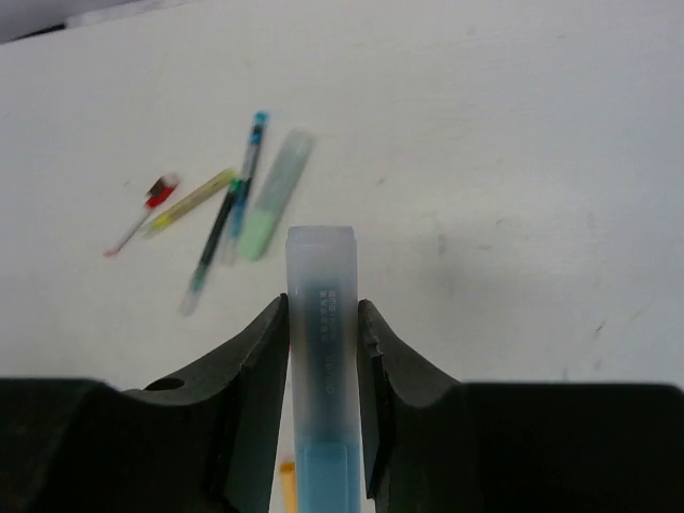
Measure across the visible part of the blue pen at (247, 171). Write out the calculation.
Actual size ≈ 13.8 cm
Edges: (225, 263), (263, 111)
Size in pixels = sqrt((263 - 225)^2 + (263 - 111)^2) = 157 px
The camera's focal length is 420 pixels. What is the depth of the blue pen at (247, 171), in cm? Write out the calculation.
Distance from the camera = focal length * actual size / size in pixels = 420 * 13.8 / 157 = 36.9 cm
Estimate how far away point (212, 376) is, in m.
0.08
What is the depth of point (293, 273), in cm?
13.9
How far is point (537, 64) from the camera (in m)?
0.29
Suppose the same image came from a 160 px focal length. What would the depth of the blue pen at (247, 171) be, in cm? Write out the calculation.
Distance from the camera = focal length * actual size / size in pixels = 160 * 13.8 / 157 = 14.1 cm
